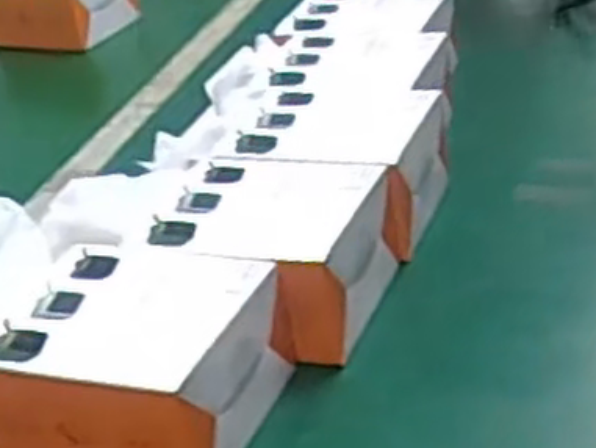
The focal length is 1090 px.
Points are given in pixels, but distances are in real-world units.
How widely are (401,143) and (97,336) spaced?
8.25 inches

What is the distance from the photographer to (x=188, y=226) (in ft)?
1.81

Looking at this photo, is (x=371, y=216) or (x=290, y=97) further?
(x=290, y=97)

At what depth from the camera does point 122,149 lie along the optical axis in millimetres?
809

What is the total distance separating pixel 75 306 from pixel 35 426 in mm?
58

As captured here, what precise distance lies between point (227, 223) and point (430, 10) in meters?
0.32

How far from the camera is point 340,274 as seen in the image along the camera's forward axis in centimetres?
53.0

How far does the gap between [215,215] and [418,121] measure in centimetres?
13.7

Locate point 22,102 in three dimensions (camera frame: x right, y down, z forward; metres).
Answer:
(-0.262, -0.115, 1.059)

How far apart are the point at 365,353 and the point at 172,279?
10.7 centimetres

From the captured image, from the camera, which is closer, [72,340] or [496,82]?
[72,340]

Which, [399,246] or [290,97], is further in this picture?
[290,97]

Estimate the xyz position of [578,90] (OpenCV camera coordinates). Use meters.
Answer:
(0.216, -0.103, 0.831)

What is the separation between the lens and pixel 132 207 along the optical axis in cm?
57.0

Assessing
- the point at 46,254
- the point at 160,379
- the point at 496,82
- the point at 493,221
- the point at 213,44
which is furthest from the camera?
the point at 213,44

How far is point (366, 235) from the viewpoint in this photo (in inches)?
22.07

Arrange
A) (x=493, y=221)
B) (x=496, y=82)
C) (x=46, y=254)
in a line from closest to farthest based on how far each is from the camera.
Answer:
(x=46, y=254) → (x=493, y=221) → (x=496, y=82)

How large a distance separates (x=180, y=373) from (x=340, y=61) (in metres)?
0.34

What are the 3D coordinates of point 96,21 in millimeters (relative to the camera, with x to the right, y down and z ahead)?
(-193, -194, 1066)

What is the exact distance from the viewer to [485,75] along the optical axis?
0.91 meters

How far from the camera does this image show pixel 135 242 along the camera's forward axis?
0.55 metres

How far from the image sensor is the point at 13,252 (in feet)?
1.75

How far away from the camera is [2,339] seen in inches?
19.11
